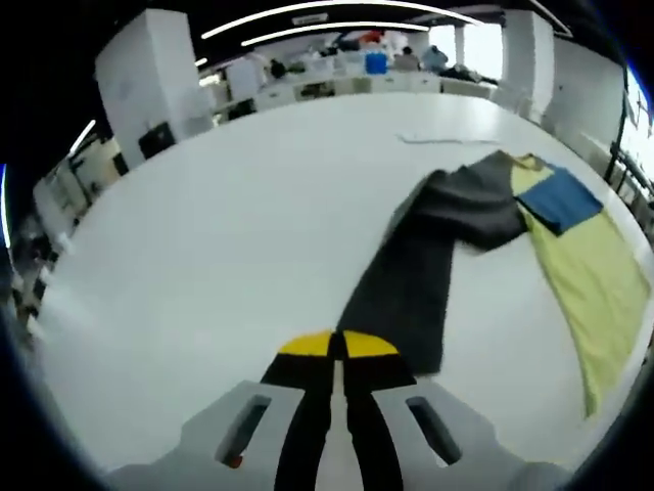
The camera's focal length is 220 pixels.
1. The dark grey sleeve seen at 419,266 and the broad white desk seen at 204,266: how much farther off is the second one?
(A) 8.3 cm
(B) 5.7 cm
(C) 4.0 cm
(D) 2.7 cm
(C)
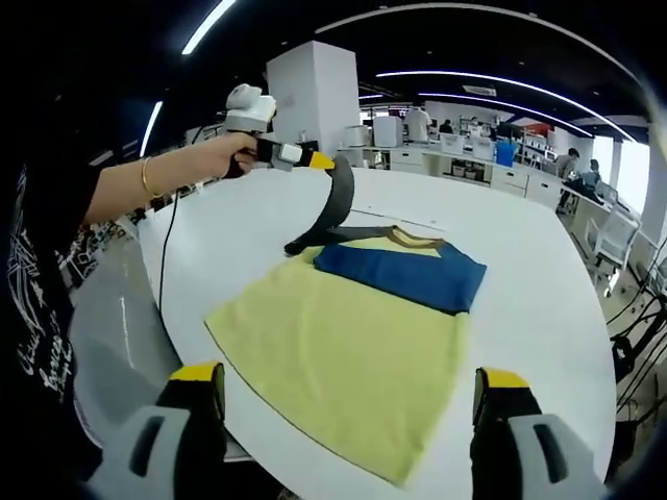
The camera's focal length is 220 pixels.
2. The surface at 296,421 and the shirt seen at 344,344: how much farther off is the second one?
(A) 11.8 cm
(B) 8.3 cm
(B)
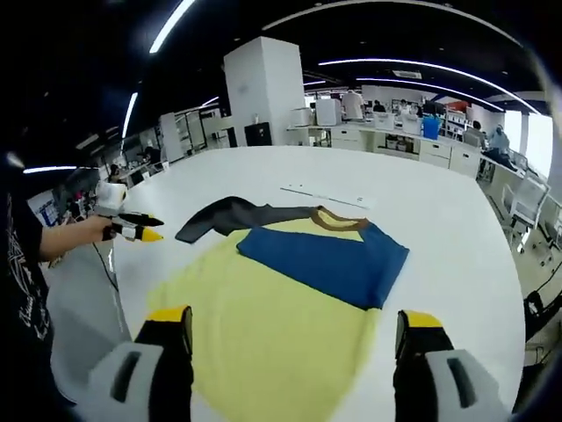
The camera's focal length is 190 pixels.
3. The surface at 328,310 and the grey sleeve seen at 219,215: how much farther off is the second one?
(A) 13.4 cm
(B) 24.4 cm
(B)
